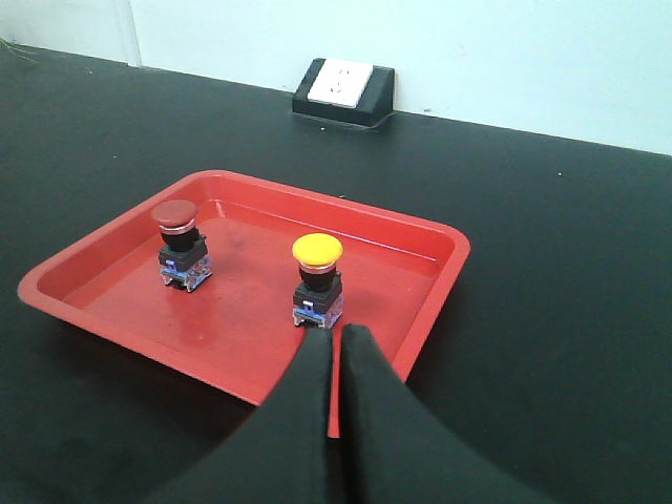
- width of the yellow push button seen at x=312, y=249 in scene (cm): 4
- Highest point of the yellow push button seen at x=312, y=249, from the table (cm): 8
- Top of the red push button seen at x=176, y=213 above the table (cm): 8
